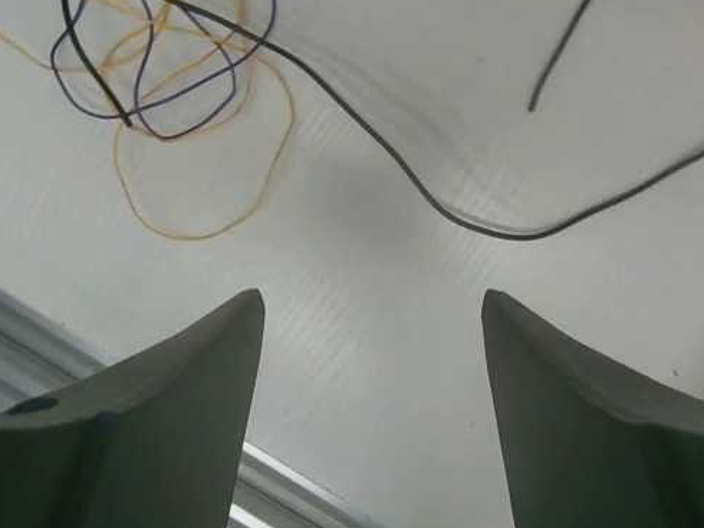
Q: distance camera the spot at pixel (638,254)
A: The depth is 30.5 centimeters.
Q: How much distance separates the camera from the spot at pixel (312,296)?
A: 32.2 centimeters or so.
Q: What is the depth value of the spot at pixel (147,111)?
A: Approximately 30.4 centimeters.
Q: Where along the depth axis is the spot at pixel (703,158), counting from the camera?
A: About 29.2 centimeters from the camera.
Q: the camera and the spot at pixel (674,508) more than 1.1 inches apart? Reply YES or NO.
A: YES
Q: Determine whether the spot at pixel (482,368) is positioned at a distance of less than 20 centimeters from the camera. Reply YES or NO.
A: NO
